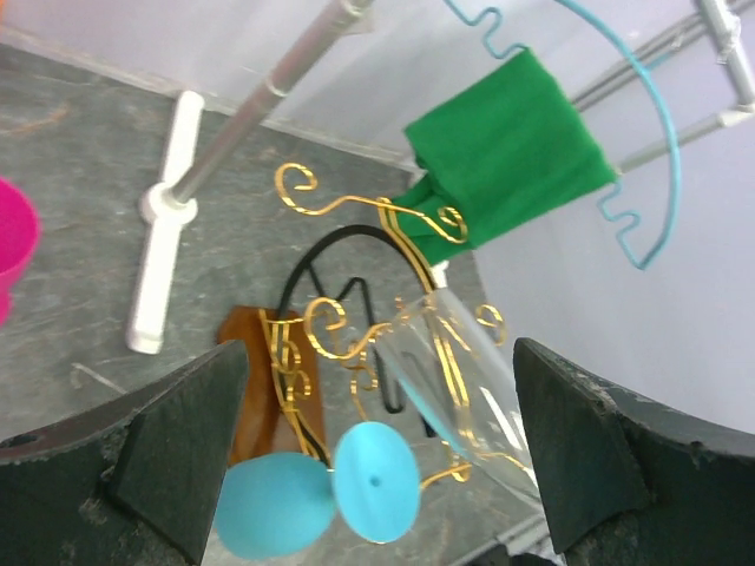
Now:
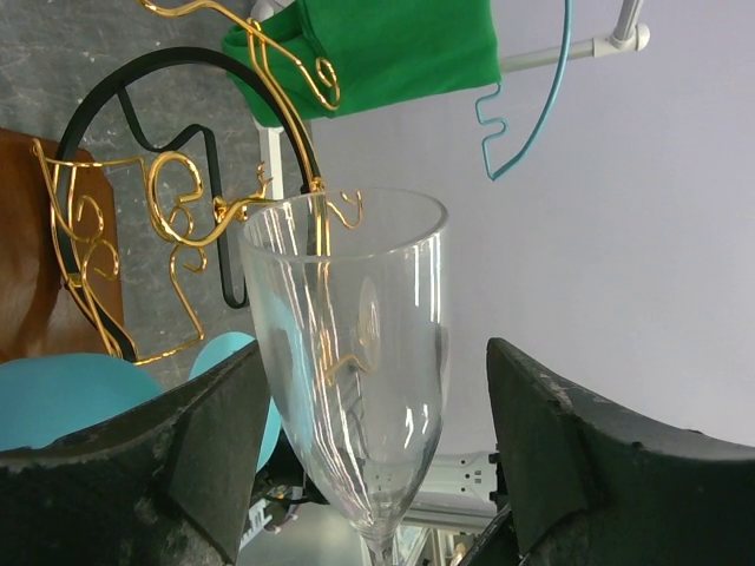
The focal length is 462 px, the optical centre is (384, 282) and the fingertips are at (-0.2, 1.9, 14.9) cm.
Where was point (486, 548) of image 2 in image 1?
out of view
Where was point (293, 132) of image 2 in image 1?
[414, 268]
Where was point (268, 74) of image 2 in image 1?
[397, 231]
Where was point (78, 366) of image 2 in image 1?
[278, 460]
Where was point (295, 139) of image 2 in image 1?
[417, 273]
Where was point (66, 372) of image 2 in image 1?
[271, 462]
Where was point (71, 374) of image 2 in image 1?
[273, 463]
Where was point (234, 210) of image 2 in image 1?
[372, 331]
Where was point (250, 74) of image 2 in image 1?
[384, 235]
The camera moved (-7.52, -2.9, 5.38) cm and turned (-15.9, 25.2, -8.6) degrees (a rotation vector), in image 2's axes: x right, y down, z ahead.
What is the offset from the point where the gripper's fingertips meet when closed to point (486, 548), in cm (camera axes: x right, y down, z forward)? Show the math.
Match in image 1: out of view, so can't triangulate
Depth by eye ~ 24.8 cm
Right of the camera ~ 5.5 cm
Down from the camera ~ 14.5 cm
Offset = (right, down, depth) - fingertips = (5.5, 14.5, 24.8) - (-0.2, 1.9, 14.9) = (5.7, 12.6, 9.9) cm
Would closing now pinch that exact spot? no
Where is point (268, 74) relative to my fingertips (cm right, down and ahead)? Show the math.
Match in image 1: (397, 231)
Lens distortion: small
Corrected for the turn = (397, 231) rotated by (15.9, -25.2, 8.6) degrees = (194, 66)
Parallax in x = 194 - 268 = -74 px
Pixels from centre = 194 - 384 = -190 px
Depth = (focal length * move right - pixels from centre * move ahead) / parallax = (462 * (-7.52) - (-190) * 5.38) / (-74) = (-3474.24 - (-1022.2)) / (-74) = -2452.04 / (-74) = 33.1 cm
Right of the camera = (x - centre x) * depth / focal length = (268 - 384) * 33.1 / 462 = -8.3 cm
Down from the camera = (y - centre y) * depth / focal length = (74 - 282) * 33.1 / 462 = -14.9 cm
Offset = (right, down, depth) - fingertips = (-8.3, -14.9, 33.1) - (-0.2, 1.9, 14.9) = (-8.1, -16.8, 18.2) cm
Would closing now pinch that exact spot? no
